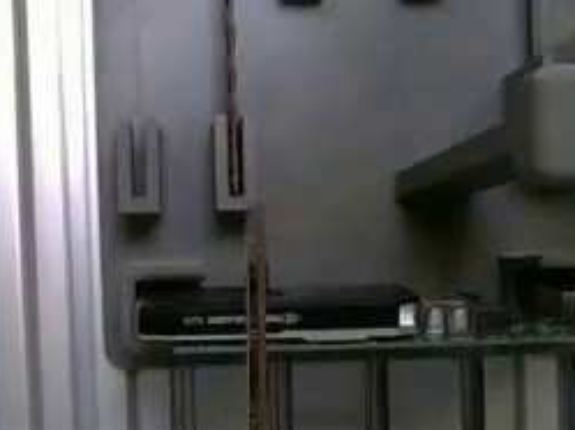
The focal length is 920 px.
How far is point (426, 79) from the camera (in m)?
0.356
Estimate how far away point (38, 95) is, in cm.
35.7
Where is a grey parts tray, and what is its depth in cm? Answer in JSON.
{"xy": [368, 65], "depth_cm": 35.5}
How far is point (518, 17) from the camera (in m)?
0.356
